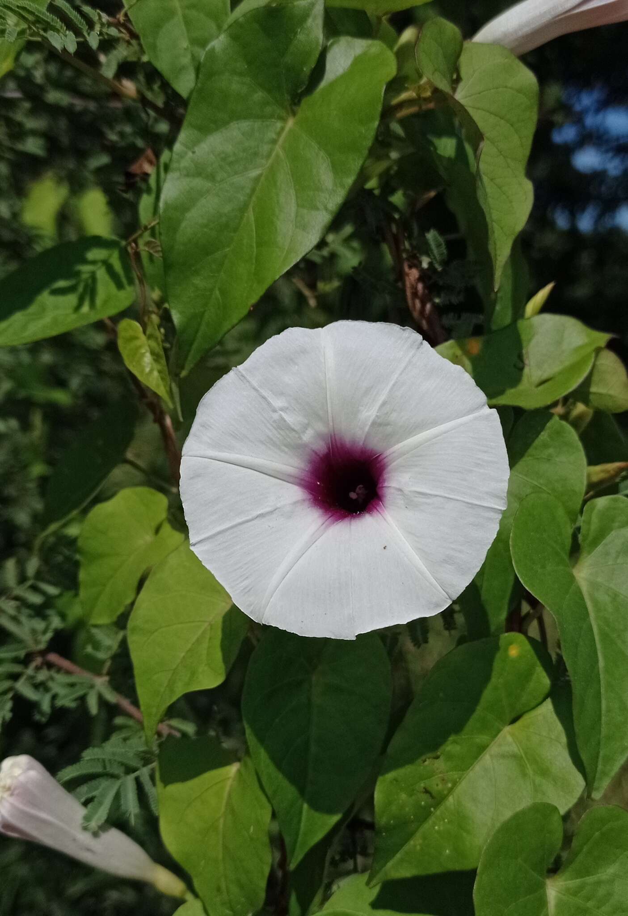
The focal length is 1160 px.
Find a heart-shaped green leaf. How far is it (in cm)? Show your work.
Location: (471, 757)
Edges: (385, 880), (541, 647)
Span in the image = √((541 - 385)² + (880 - 647)²) = 280 px
Real span ≈ 5.8 cm
Depth = focal length · real span / span in the image = 1160 · 5.8 / 280 = 24.0 cm
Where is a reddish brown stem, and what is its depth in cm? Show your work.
Location: (99, 678)
Edges: (46, 652), (179, 736)
Span in the image = √((179 - 46)² + (736 - 652)²) = 157 px
Real span ≈ 4.1 cm
Depth = focal length · real span / span in the image = 1160 · 4.1 / 157 = 30.3 cm
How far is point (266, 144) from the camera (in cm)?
24.0
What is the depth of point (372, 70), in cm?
23.0
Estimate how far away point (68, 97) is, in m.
0.320
